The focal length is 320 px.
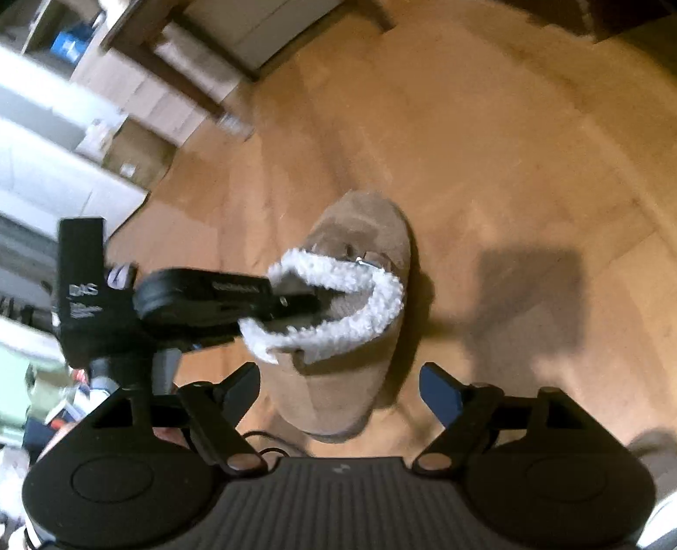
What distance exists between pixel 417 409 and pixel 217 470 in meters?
0.228

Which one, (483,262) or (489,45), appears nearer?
(483,262)

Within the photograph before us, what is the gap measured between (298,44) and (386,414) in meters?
1.004

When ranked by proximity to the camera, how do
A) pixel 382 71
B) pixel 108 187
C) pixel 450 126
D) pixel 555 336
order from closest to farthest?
pixel 555 336 < pixel 450 126 < pixel 382 71 < pixel 108 187

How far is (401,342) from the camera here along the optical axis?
0.282 meters

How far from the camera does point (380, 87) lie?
0.456 metres

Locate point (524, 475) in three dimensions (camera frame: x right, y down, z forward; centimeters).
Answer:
(3.6, 3.8, 4.6)

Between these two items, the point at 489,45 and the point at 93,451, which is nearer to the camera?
the point at 93,451

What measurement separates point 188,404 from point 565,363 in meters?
0.238

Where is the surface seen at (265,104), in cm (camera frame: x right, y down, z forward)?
(-18.2, -43.1, 72.3)

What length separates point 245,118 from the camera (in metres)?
0.767

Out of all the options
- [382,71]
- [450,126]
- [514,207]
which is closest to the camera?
[514,207]

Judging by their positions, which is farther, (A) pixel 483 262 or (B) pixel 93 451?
(A) pixel 483 262

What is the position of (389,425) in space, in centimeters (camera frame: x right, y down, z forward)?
(4.4, 12.9, 25.8)

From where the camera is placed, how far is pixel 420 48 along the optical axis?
17.36 inches

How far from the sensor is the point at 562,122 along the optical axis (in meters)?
0.249

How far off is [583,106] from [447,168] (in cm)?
18.1

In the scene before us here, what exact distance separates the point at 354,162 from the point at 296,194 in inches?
4.03

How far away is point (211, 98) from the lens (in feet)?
2.005

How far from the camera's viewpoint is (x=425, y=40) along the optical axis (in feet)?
1.454

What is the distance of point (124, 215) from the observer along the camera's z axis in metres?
1.247

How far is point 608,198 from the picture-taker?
0.202m

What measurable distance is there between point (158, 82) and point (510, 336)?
48.99 inches
